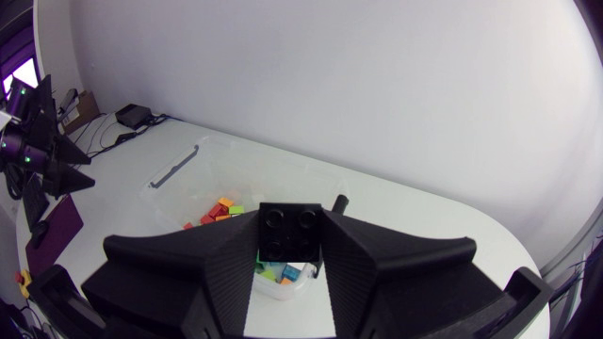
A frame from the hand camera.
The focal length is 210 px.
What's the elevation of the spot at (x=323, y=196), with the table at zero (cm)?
Approximately 13 cm.
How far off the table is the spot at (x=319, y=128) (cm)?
Approximately 9 cm.
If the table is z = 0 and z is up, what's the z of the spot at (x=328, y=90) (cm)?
Approximately 20 cm.
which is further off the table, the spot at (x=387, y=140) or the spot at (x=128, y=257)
The spot at (x=128, y=257).
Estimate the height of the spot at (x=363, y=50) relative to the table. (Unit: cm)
Approximately 32 cm.
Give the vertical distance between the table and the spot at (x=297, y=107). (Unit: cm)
Approximately 14 cm.
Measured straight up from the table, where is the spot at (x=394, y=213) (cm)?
Approximately 0 cm.
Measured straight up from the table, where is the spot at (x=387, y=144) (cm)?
Approximately 10 cm.
